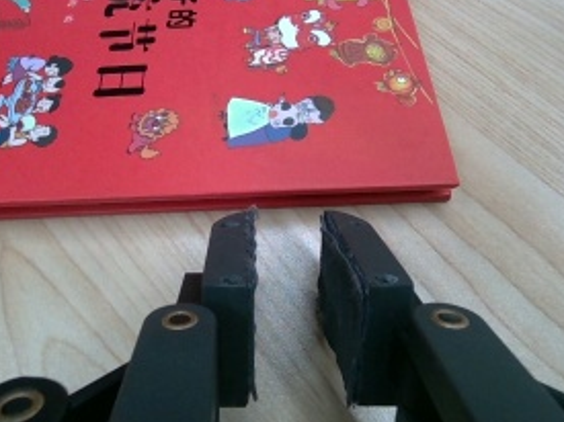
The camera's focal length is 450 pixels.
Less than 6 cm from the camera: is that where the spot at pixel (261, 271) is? No
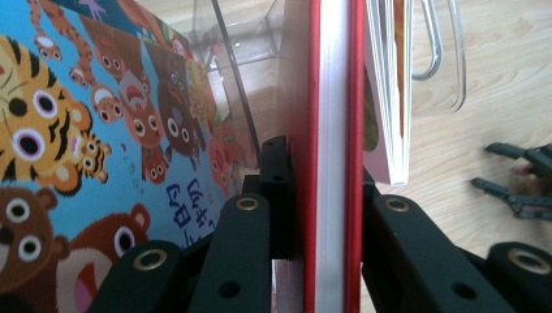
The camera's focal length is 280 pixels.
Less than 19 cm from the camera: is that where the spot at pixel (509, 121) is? No
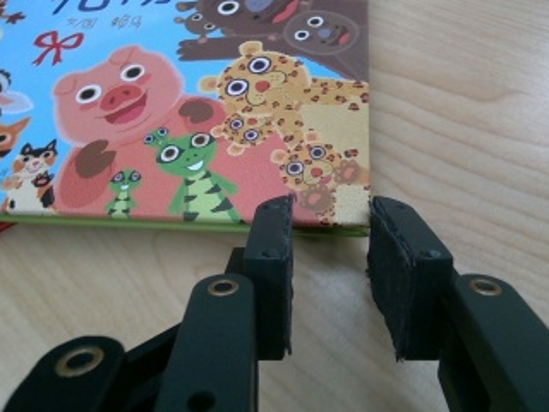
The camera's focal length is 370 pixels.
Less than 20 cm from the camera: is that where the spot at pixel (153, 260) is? Yes
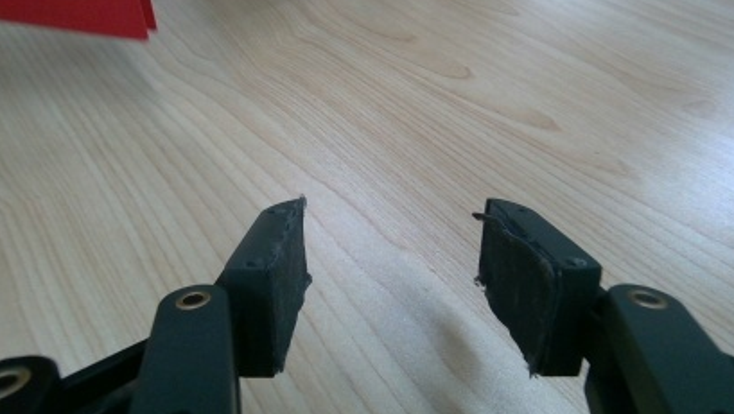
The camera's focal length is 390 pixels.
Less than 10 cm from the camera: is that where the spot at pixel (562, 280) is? Yes
